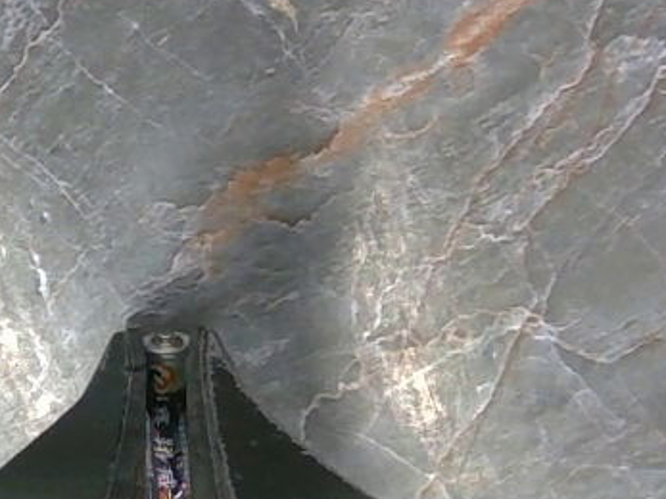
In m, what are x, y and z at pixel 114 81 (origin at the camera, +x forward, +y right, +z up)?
(0.139, -0.038, 0.029)

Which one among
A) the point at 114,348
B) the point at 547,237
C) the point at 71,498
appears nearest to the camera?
the point at 71,498

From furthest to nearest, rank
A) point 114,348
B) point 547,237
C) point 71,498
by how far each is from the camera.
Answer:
point 547,237 > point 114,348 > point 71,498

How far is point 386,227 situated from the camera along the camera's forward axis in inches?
5.88

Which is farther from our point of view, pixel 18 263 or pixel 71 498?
pixel 18 263

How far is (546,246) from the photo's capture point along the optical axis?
0.153m

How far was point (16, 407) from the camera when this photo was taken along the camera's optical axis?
151mm

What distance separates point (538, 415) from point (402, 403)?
0.081ft

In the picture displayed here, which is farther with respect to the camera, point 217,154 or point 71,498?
point 217,154

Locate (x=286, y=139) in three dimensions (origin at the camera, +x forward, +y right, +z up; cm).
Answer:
(14.4, -0.8, 1.9)

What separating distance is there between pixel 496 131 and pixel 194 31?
0.054 m

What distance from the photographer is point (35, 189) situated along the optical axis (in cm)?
14.2

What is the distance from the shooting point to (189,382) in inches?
4.50

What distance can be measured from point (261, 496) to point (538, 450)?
0.315 feet

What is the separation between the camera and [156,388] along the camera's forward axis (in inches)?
4.41

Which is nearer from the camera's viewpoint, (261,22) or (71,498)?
(71,498)

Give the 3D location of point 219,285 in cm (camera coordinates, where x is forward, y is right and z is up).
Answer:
(14.9, -2.1, -0.6)

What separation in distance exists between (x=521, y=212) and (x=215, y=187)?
53mm

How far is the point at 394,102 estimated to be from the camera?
14.4cm

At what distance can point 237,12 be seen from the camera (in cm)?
13.8

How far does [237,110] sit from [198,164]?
1.1 cm

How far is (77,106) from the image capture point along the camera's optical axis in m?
0.139
